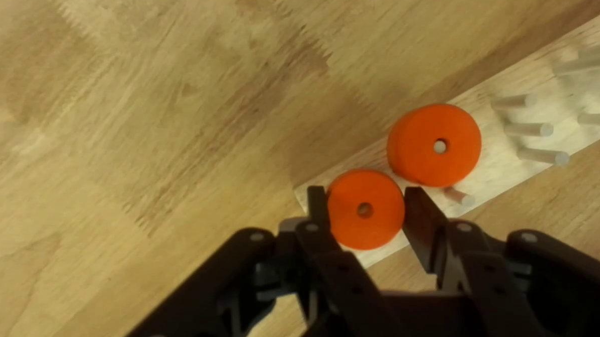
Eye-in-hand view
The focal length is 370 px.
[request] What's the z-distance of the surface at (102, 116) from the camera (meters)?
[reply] approx. 0.189 m
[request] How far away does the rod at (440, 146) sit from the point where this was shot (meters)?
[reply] approx. 0.169 m
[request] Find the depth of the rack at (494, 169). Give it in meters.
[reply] approx. 0.192 m
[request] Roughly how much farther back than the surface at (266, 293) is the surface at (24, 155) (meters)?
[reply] approx. 0.074 m
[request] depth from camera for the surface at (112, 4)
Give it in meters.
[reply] approx. 0.183 m
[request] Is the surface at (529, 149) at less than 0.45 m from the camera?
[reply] yes
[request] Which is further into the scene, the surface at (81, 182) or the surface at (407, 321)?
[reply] the surface at (81, 182)
